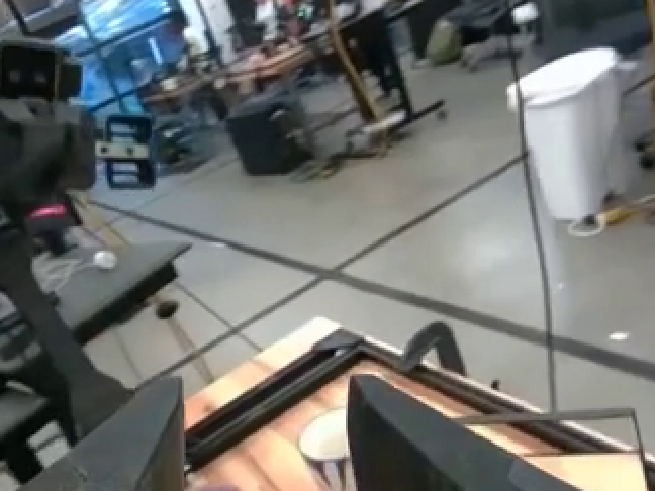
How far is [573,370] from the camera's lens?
2.146m

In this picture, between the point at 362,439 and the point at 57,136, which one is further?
the point at 57,136

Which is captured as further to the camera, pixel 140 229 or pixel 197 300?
pixel 140 229

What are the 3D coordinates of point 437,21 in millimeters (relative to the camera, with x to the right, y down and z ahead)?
(885, -1871, 5862)

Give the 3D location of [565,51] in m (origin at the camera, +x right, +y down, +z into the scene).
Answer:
(1.130, -0.939, 3.506)

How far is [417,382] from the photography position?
0.891 metres

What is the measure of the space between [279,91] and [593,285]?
3469mm

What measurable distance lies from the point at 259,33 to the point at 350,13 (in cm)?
105.2

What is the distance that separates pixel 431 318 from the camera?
2.699m

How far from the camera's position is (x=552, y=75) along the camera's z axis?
3.011 meters

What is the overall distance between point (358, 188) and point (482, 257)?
1.518 m

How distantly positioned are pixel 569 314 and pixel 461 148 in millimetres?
2190

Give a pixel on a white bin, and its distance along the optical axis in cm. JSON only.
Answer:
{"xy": [575, 132], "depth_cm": 288.8}

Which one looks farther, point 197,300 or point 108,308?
point 197,300

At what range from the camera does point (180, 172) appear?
6.401m

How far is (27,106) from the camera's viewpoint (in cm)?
42.9

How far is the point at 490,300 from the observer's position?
269.1 centimetres

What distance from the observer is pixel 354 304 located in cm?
301.2
